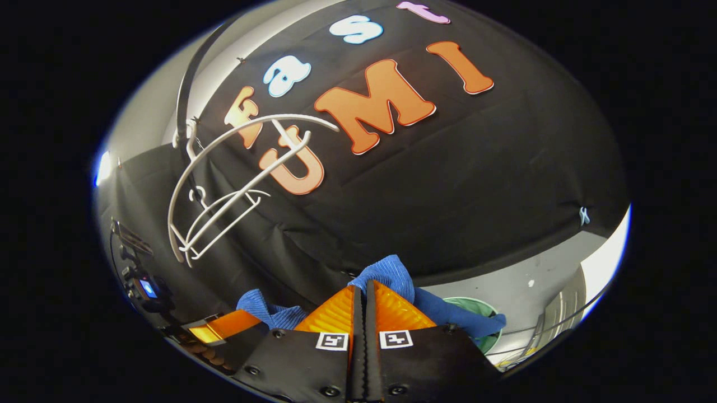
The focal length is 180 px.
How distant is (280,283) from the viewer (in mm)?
850

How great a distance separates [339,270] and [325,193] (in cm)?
61.9

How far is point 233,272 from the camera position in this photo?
0.677 metres

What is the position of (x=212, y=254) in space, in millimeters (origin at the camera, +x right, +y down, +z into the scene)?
(-727, 272, 629)

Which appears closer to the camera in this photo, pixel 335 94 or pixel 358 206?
pixel 335 94

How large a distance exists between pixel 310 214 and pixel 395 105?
72.1cm

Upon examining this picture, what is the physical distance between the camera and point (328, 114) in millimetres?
598

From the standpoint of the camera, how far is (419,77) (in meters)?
0.457

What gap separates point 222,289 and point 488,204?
134.9 centimetres

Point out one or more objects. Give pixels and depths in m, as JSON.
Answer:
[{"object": "hamper", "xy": [472, 304], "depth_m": 0.435}]

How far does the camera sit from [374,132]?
612 millimetres

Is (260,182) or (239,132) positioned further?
(260,182)

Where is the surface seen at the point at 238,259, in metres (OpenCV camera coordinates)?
(-0.629, 0.319, 0.737)

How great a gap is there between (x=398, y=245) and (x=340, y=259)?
40.3 cm

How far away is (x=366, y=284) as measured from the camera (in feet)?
0.440

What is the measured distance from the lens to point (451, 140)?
57.6 centimetres

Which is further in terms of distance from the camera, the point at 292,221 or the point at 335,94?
the point at 292,221

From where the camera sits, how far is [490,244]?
77.4cm
